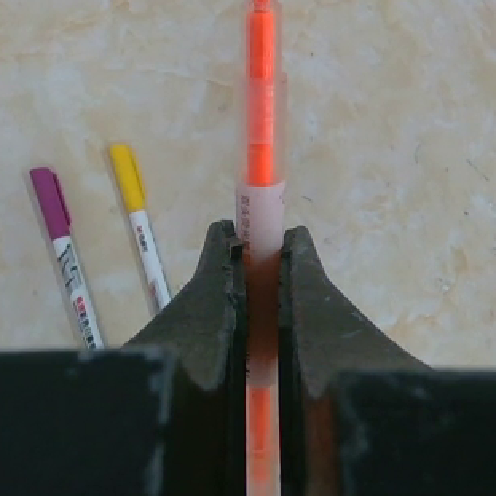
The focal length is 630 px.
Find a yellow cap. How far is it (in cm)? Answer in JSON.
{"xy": [131, 184], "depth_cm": 36.8}
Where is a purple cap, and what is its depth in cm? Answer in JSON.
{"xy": [45, 181], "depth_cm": 35.0}
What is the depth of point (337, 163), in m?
0.439
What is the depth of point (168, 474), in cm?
3.7
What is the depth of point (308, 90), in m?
0.449
